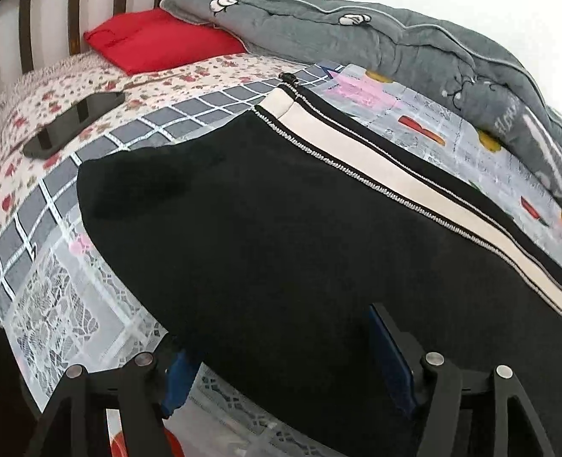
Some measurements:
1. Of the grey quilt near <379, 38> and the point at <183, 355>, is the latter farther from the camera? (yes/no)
no
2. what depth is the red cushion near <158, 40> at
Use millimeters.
383 mm
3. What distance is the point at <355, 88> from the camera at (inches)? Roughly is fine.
16 in
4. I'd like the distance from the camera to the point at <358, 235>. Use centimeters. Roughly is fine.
15 cm
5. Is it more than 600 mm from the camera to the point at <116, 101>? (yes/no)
no
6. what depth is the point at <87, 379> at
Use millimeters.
59 mm
